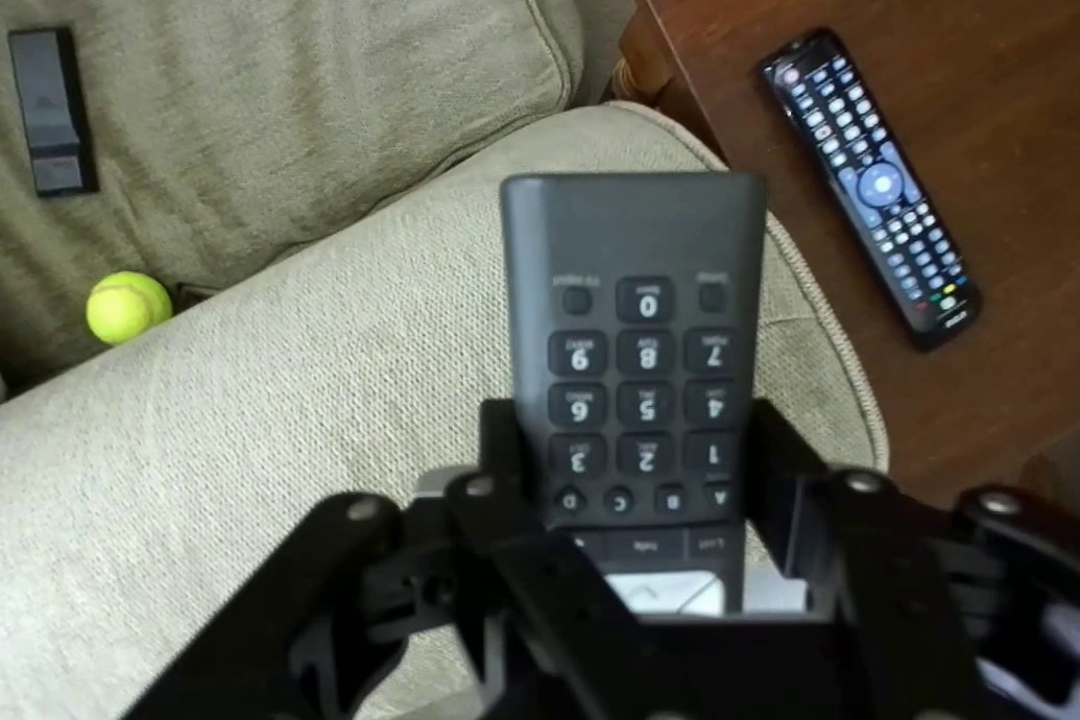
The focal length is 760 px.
If the photo is rotated 90 degrees clockwise, which ends up farther left: the remote @ 811,74 or the tennis ball @ 129,306?
The tennis ball.
Suppose the picture is rotated 270 degrees clockwise. Is the remote @ 811,74 then in the bottom or top half?
Top.
Putting the remote @ 811,74 and the tennis ball @ 129,306 in a lunchbox without changing their sideways order in the image, on which side does the remote @ 811,74 end up: right or left?
Right.
Reading the photo as a north-up map, which of the remote @ 811,74 or the tennis ball @ 129,306 would you reach first when walking in from its southern edge?
The tennis ball.
Does the tennis ball @ 129,306 fall inside the left half of the frame?
Yes.
